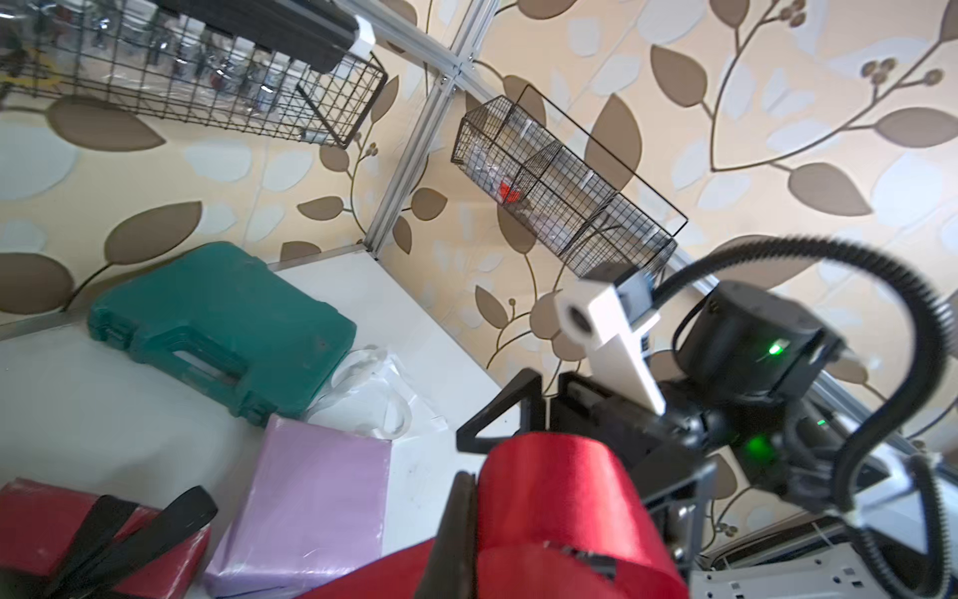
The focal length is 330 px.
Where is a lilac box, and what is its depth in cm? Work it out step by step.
Location: (304, 533)
Opposite edges: (242, 505), (381, 537)
Size in the image = √((381 − 242)² + (537 − 505)²) = 143 px
Real size ≈ 13.2 cm
Distance = focal length × real size / size in the image = 330 × 13.2 / 143 = 30.5 cm
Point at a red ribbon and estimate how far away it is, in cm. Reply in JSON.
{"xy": [530, 481], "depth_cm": 7.5}
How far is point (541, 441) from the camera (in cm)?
8.3
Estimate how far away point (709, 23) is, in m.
0.493
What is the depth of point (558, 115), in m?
0.603
